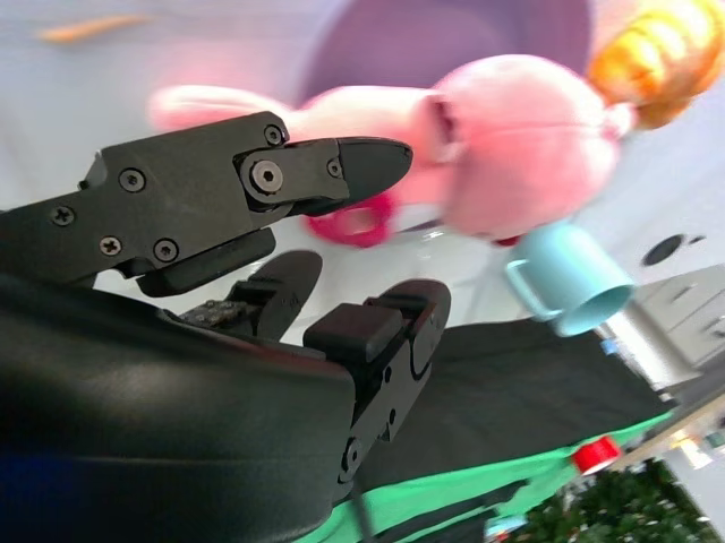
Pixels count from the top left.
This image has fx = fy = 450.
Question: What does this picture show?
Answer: It shows a black robot gripper over a pale surface with a pink plush toy, a light blue mug and other colorful items.

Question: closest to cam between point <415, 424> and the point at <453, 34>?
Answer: The point at <453, 34>.

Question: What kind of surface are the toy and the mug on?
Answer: They are on a smooth, pale white or grey surface.

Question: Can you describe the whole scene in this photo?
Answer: A black robotic gripper reaches in from the left toward a pink plush toy lying by a purple dish-like object. A light blue mug, an orange-yellow item and a pink ring-shaped object are close to the toy. Black and green fabric, a red object, leafy greenery and pale cabinets or drawers can be seen toward the lower right.

